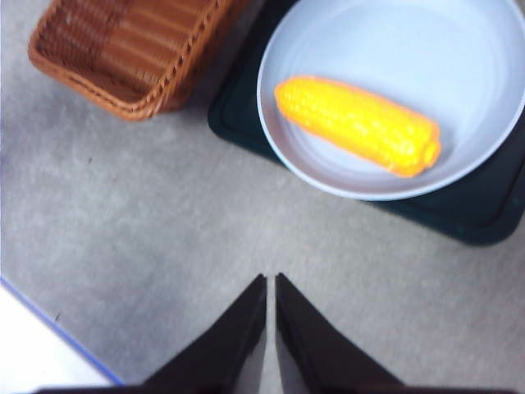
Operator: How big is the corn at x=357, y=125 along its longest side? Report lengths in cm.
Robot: 13.0
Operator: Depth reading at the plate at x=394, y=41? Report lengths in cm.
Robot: 30.8
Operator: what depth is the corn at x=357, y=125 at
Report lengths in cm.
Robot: 25.9
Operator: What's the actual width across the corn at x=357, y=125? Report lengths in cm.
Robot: 4.4
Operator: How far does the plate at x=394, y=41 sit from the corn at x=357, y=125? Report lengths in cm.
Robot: 10.2
